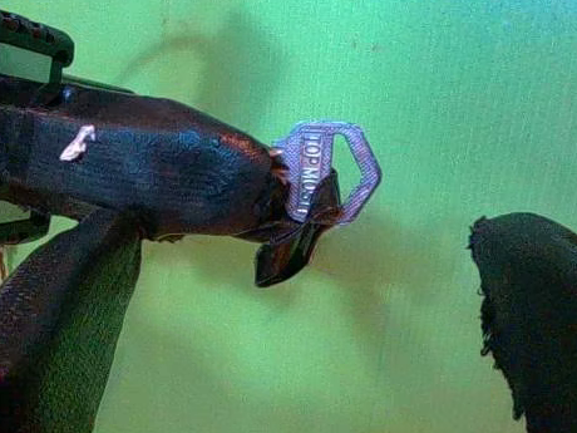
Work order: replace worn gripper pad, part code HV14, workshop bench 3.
1. Could you check which is nearer to the camera, point [437, 206] or the key at [324, 168]? Answer in a sentence.
The key at [324, 168] is closer to the camera.
2. Length of the straight line joining point [331, 180] and point [354, 92]? Answer in a sentence.
They're about 11.9 cm apart.
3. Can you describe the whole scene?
A dark, tape-like wrapped part reaches in from the left, with a silvery key-like metal piece and a loose black flap at its end. Another dark piece with a ragged edge stands at the lower right. The background is a plain green surface with soft shadows.
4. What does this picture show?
It shows a metal piece that looks like the head of a key at the tip of a black, wrapped-looking part, against a green background.
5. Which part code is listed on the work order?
HV14
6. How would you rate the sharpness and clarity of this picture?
The image is grainy and somewhat soft, with a strong colour cast.
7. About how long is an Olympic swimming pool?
50 metres
8. Estimate the real-world distance between the key at [324, 168] and point [437, 206]. Answer in a sentence.
They're about 11.3 cm apart.
9. So how far away from us is point [354, 92] in this picture? Answer in a sentence.
The depth is 21.3 cm.
